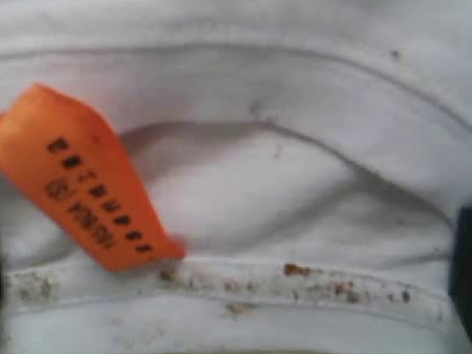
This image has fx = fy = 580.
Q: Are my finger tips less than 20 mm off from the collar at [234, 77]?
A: No
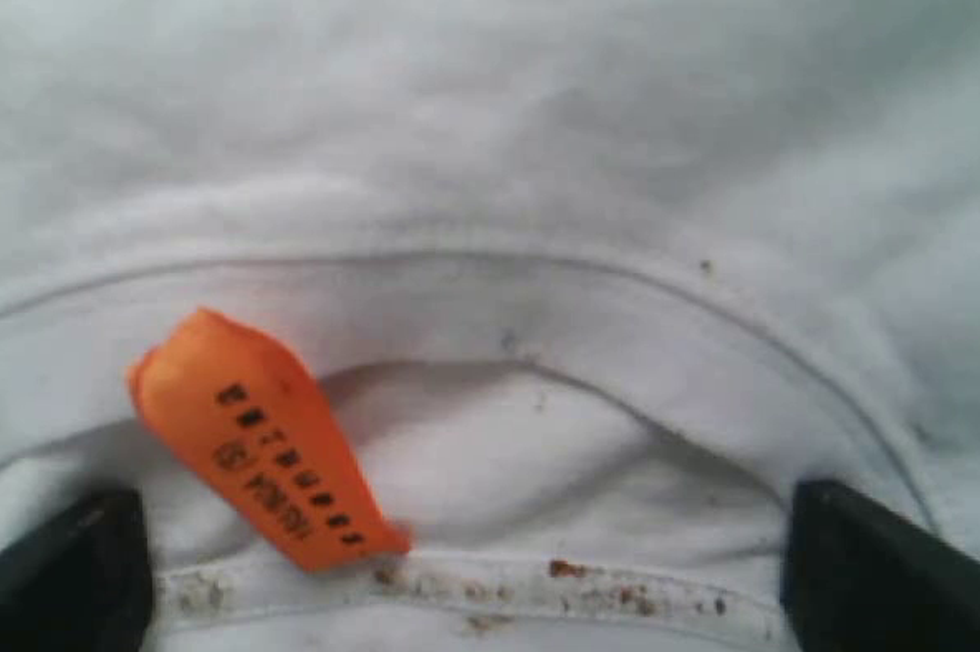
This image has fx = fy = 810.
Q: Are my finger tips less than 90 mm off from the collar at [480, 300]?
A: Yes
